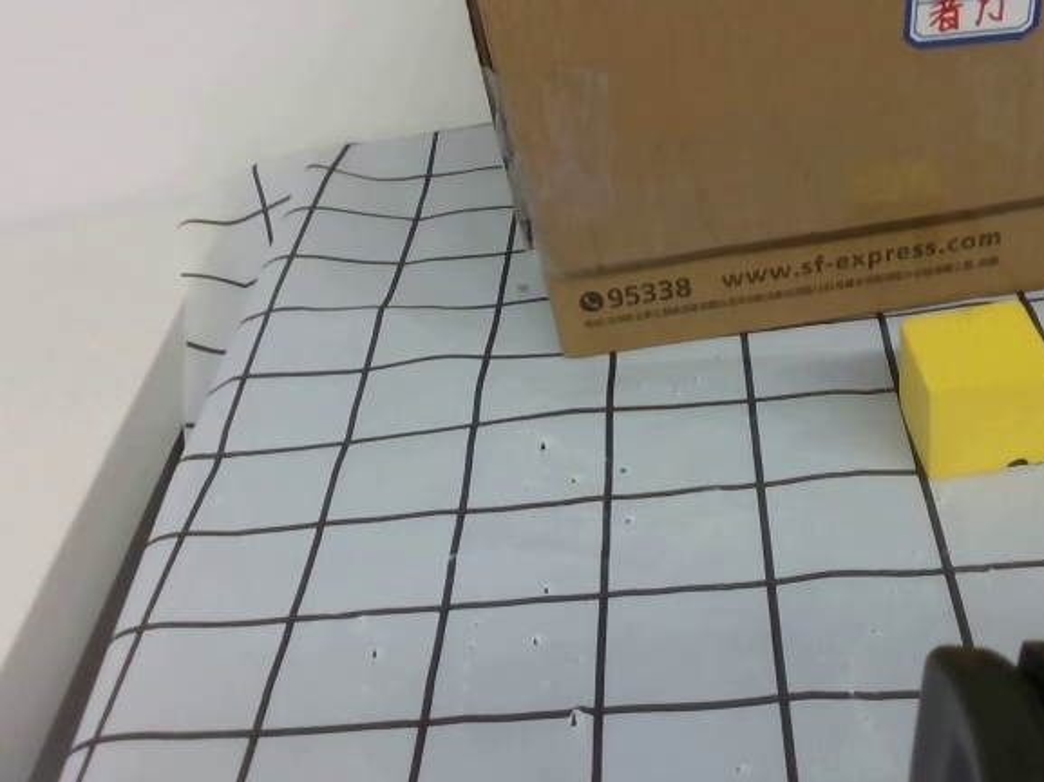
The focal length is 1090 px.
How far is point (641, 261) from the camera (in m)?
0.371
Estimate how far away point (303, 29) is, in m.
0.540
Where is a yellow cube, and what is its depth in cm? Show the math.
Location: (976, 386)
Endpoints: (965, 308), (994, 470)
Apparent span = √((994 − 965)² + (470 − 308)²) = 165 px
True span ≈ 4.9 cm
Depth = focal length × true span ÷ apparent span = 1090 × 4.9 ÷ 165 = 32.4 cm
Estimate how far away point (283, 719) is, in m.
0.301
